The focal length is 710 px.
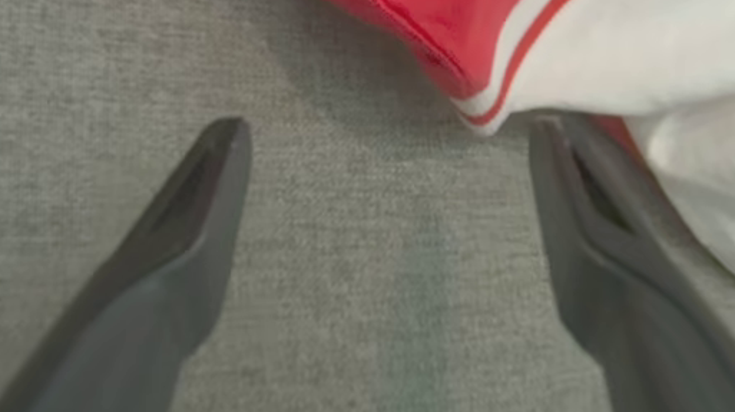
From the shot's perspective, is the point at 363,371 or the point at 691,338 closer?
the point at 691,338

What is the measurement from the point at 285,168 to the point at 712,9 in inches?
3.36

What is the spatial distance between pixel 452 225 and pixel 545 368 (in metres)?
0.03

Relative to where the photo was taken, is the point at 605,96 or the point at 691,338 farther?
the point at 605,96

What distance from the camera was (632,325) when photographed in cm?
7.3

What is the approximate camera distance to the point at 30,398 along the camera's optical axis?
6.6 cm

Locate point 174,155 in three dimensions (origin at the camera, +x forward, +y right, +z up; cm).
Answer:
(11.7, -3.2, 0.9)

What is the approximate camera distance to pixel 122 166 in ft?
0.37

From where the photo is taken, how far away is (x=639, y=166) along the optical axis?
0.15 m

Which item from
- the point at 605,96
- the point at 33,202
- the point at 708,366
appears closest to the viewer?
the point at 708,366

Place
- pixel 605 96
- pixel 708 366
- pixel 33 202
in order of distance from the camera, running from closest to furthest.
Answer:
pixel 708 366 → pixel 33 202 → pixel 605 96

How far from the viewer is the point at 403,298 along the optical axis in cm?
12.9

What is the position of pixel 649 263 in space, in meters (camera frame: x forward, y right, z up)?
(0.076, 0.030, -0.006)

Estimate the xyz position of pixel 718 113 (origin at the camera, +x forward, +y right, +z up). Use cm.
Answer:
(13.5, 6.8, 1.8)

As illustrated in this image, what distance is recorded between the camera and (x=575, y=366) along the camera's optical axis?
14.1cm

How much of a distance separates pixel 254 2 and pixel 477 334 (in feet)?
0.24

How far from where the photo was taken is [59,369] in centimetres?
6.8

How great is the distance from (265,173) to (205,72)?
21mm

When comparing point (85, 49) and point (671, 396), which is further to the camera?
point (85, 49)

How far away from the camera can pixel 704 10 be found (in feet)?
0.42

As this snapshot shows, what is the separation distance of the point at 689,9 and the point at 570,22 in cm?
2.4

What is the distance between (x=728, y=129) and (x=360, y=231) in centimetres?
7.4

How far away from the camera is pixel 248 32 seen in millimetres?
127
